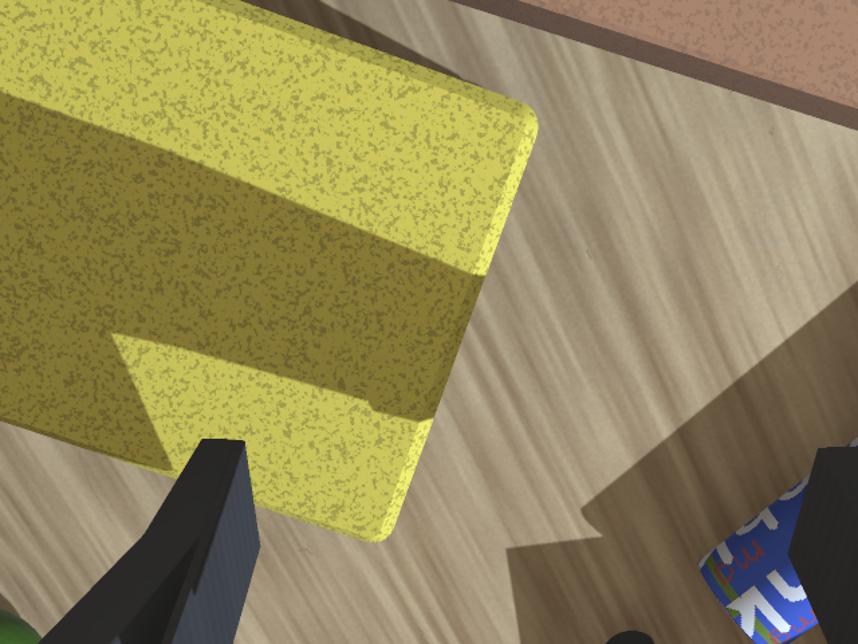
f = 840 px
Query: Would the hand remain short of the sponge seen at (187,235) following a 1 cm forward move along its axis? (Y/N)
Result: Y
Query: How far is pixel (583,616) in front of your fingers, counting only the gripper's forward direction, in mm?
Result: 32
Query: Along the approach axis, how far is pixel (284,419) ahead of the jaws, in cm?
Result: 1.5
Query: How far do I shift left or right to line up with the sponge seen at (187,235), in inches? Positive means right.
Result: -1.9
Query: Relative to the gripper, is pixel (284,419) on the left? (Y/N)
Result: Y
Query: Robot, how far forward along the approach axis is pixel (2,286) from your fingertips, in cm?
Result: 2.1
